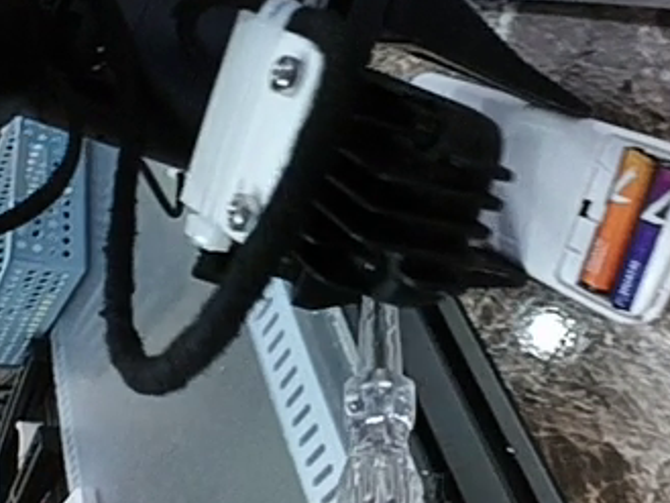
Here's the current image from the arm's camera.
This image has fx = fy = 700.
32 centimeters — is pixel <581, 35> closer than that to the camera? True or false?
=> True
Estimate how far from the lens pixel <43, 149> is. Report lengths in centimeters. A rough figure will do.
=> Approx. 67 centimeters
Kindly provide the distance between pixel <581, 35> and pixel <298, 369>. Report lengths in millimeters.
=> Approx. 202 millimeters
